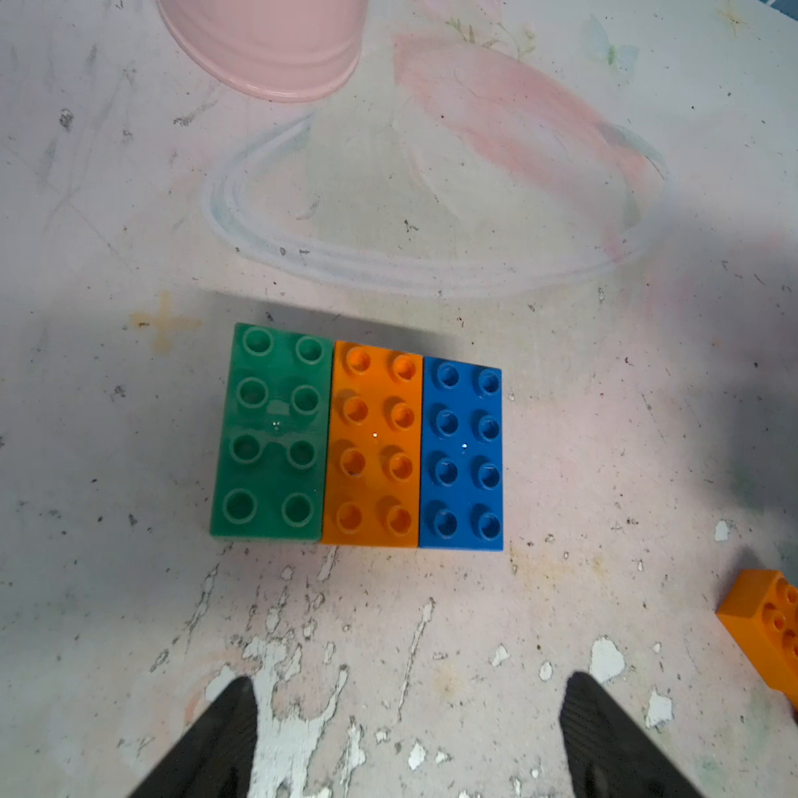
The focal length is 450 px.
(1) Which way should the pink cup slide to get farther from the centre of the photo, left or right?
Solution: Left.
(2) If this image were rotated 180 degrees, which side of the pink cup would the gripper be on, right or left?
Solution: Left.
(3) To bring the green brick at x=272, y=461 into the middle of the view after focusing on the blue brick at x=462, y=475, should I tell the operator to pan left or right?
Solution: Left.
(4) Pulling a string tight with the green brick at x=272, y=461 as the anchor and the blue brick at x=462, y=475 as the far end, which way does it stretch in the image, right or left?
Solution: Right.
